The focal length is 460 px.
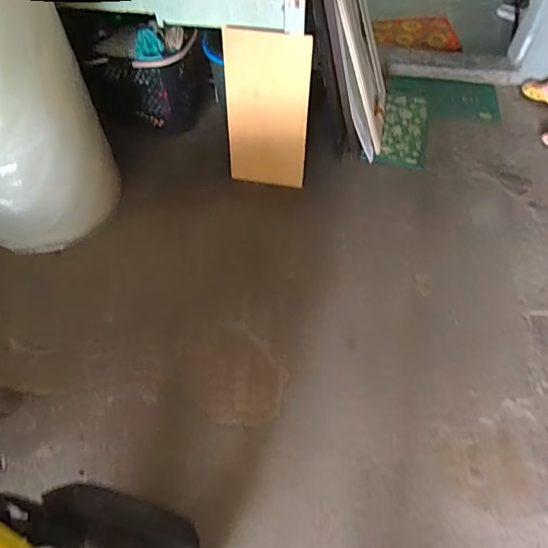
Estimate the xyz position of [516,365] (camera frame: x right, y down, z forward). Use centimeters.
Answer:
(78.5, 29.6, 149.6)

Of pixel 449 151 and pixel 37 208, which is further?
pixel 449 151

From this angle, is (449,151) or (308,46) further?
(449,151)

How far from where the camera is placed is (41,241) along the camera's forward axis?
1.718m

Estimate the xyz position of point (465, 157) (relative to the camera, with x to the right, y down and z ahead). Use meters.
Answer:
(0.843, -0.513, 2.033)

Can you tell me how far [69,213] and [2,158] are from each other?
325mm

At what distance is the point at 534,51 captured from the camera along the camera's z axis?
88.25 inches

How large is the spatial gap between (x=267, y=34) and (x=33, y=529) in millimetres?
1551

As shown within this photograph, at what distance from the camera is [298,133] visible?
1.753 metres

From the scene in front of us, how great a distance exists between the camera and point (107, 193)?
181.3cm

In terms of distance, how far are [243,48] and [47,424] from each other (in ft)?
4.524

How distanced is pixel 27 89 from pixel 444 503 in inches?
66.69

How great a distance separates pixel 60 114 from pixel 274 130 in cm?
74.6

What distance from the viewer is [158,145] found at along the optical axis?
2.047m

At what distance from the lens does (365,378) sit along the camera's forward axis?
1483 mm

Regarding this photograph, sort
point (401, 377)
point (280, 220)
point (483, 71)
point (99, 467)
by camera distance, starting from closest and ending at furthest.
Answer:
point (99, 467)
point (401, 377)
point (280, 220)
point (483, 71)

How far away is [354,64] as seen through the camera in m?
1.724

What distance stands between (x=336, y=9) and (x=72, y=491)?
5.266 ft

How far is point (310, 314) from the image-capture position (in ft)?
5.234

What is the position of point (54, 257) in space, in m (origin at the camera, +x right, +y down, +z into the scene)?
(-0.845, -0.064, 1.777)

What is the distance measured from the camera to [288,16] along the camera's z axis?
147.3 cm

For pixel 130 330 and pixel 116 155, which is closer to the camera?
pixel 130 330

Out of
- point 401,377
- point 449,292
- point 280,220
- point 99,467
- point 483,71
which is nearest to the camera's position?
point 99,467
